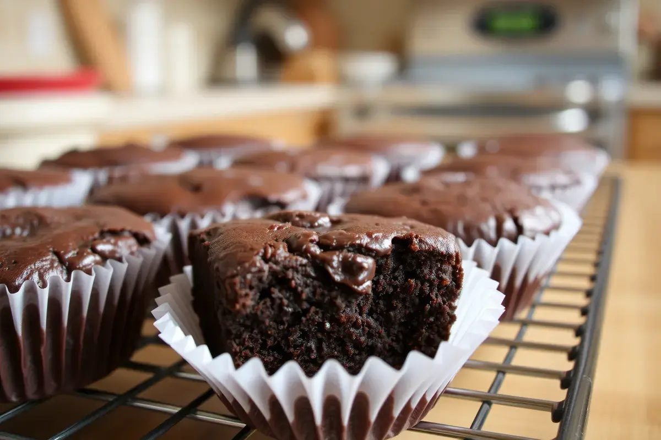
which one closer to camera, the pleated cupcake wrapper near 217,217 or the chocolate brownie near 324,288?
Of the two, the pleated cupcake wrapper near 217,217 and the chocolate brownie near 324,288, the one nearest the camera is the chocolate brownie.
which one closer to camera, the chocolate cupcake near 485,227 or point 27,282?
Of the two, the chocolate cupcake near 485,227 and point 27,282, the one nearest the camera is point 27,282.
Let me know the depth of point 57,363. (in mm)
From the lens, point 57,363 is about 262 millimeters away.
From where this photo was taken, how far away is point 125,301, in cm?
Relative to the camera, point 125,301 sits at a depth of 27.5 centimeters.
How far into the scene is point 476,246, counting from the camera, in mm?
The camera is separated from point 476,246 by 292 millimeters.
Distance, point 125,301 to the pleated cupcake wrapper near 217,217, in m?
The 3D distance between point 125,301 and the pleated cupcake wrapper near 217,217 comes to 0.057 meters.
